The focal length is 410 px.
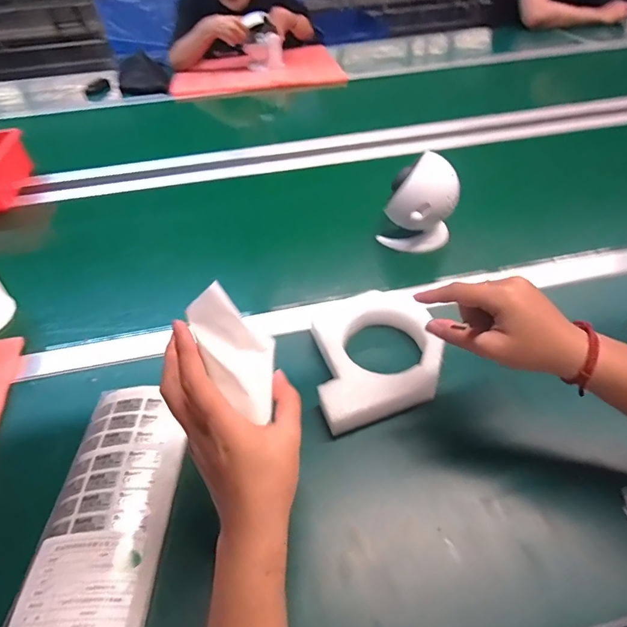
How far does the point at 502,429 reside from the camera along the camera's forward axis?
0.50m

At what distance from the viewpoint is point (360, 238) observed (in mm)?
741

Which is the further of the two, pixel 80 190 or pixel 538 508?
pixel 80 190

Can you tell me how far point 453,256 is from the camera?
2149 millimetres

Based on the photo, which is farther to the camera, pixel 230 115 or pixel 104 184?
pixel 230 115

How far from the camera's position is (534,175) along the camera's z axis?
5.099 feet

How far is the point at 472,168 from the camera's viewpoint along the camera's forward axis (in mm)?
1701

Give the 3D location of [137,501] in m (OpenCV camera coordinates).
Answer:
(-0.162, 0.173, 0.392)

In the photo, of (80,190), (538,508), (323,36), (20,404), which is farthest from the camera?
(323,36)

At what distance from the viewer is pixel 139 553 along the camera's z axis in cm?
36.6

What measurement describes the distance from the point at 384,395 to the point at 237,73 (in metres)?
1.25

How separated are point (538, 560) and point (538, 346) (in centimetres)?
18.7

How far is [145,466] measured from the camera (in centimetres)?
41.2

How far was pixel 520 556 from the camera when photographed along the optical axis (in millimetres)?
361

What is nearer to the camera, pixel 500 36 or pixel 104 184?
pixel 104 184

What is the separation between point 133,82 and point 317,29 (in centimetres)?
166.8

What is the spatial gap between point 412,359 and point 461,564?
0.22 m

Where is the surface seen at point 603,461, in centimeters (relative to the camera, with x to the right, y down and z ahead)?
(30.8, 15.6, 44.3)

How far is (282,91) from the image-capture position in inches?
49.09

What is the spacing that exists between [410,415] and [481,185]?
5.184 ft

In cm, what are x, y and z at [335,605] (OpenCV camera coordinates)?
(1.8, 24.1, 35.6)

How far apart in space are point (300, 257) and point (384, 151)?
35.0cm

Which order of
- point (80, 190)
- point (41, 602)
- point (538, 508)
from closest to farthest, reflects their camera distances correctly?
point (41, 602), point (538, 508), point (80, 190)
